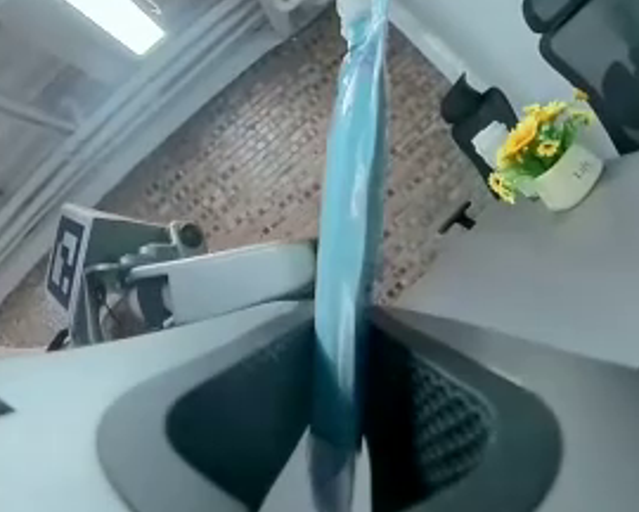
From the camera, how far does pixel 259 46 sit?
2.25m

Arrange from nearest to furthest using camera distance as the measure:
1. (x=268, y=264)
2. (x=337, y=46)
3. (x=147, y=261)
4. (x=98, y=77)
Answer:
(x=268, y=264), (x=147, y=261), (x=98, y=77), (x=337, y=46)

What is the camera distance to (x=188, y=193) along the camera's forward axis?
2.42 m

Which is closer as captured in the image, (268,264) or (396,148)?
(268,264)

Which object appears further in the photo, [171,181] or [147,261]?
[171,181]

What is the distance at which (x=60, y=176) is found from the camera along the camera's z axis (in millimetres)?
2155

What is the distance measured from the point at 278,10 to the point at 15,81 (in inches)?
68.87

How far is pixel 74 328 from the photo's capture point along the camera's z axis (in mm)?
186

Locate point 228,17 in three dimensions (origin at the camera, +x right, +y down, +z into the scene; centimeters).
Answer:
(-62.0, -146.1, 188.9)

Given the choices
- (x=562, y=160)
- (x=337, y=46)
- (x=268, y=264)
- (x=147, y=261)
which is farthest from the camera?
(x=337, y=46)

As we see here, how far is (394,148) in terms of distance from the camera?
7.289 ft

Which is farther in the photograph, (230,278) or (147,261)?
(147,261)

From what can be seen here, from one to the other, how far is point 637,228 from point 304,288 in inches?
16.93

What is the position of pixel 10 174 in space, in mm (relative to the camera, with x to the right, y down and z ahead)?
(-2422, -426, 2319)

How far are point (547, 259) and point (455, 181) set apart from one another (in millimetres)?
1835

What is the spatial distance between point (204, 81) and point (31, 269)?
2097 mm

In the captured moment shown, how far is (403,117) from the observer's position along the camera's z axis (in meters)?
2.19

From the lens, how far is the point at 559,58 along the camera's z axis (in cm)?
93.0

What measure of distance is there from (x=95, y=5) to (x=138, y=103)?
1.00m

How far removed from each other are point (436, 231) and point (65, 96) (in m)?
2.63

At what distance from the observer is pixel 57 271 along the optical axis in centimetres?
21.3

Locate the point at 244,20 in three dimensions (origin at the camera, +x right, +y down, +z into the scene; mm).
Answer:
(-537, -1528, 2004)

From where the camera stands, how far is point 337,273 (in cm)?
10.4
